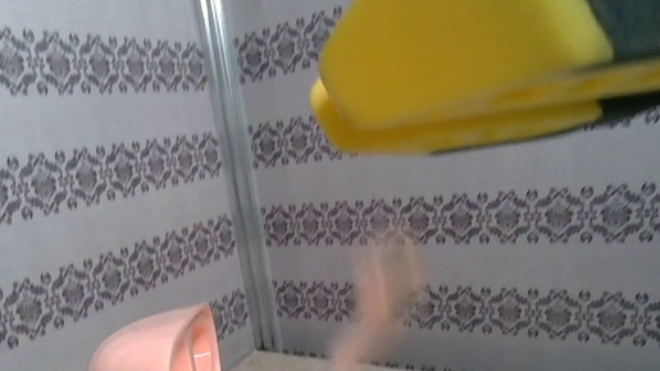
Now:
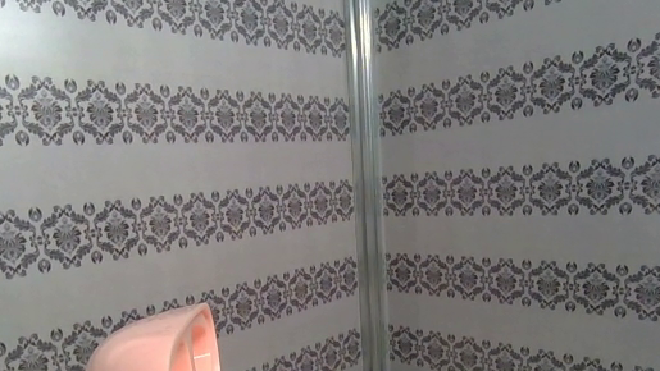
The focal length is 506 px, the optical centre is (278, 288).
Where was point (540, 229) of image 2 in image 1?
[406, 166]
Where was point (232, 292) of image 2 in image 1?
[96, 264]
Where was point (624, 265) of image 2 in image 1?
[484, 192]
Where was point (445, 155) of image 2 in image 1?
[308, 98]
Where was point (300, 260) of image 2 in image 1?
[170, 222]
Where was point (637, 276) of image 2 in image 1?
[496, 203]
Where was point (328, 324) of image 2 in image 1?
[209, 287]
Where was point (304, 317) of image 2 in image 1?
[181, 284]
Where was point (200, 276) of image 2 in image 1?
[54, 250]
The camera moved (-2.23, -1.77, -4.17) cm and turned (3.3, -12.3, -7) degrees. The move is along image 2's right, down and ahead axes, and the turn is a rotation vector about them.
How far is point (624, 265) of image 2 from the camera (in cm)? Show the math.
In image 1: (484, 192)
Lens distortion: small
Corrected for the turn = (484, 192) rotated by (-3.3, 12.3, 7) degrees = (633, 248)
Shift in y = 248 - 265 = -17 px
Pixels from centre = 248 - 288 = -40 px
Depth = (focal length · move down - pixels from centre · move ahead) / shift = (506 · (-1.77) - (-40) · (-4.17)) / (-17) = (-895.62 - 166.8) / (-17) = -1062.42 / (-17) = 62.5 cm
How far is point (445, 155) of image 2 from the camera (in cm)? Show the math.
In image 1: (308, 98)
Lens distortion: small
Corrected for the turn = (308, 98) rotated by (-3.3, 12.3, 7) degrees = (440, 135)
Shift in y = 135 - 155 = -20 px
Pixels from centre = 135 - 288 = -153 px
Depth = (focal length · move down - pixels from centre · move ahead) / shift = (506 · (-1.77) - (-153) · (-4.17)) / (-20) = (-895.62 - 638.01) / (-20) = -1533.63 / (-20) = 76.7 cm
